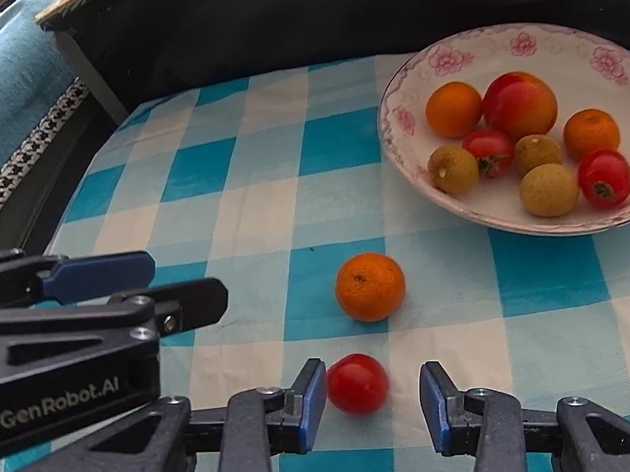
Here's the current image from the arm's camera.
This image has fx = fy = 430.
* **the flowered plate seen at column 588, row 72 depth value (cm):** 24.6
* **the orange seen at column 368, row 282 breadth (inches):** 1.3
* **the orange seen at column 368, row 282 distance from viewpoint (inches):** 7.7
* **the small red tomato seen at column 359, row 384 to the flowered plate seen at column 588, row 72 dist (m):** 0.248
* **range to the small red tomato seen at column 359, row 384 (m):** 0.179
